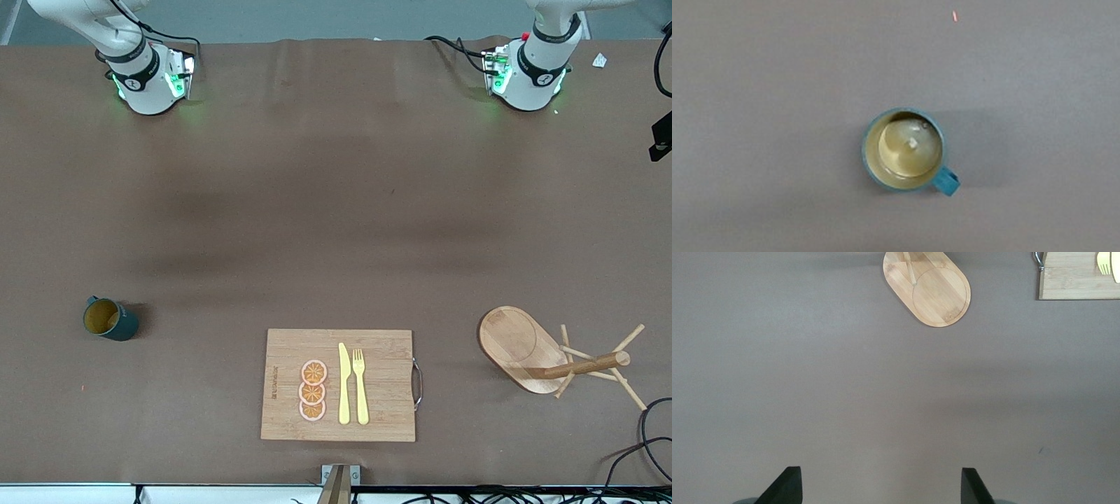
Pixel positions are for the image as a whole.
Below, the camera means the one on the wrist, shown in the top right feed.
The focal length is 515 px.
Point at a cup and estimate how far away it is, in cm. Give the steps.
Position in the image: (910, 153)
Edge pixels: (861, 146), (943, 153)
Size in pixels = sqrt((943 - 861)**2 + (153 - 146)**2) = 82 px
Real size ~ 9.2 cm
Depth = focal length * real size / size in pixels = 515 * 9.2 / 82 = 57.8 cm
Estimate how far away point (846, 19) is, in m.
0.594
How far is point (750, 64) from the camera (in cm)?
60.2
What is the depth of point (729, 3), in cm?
60.1
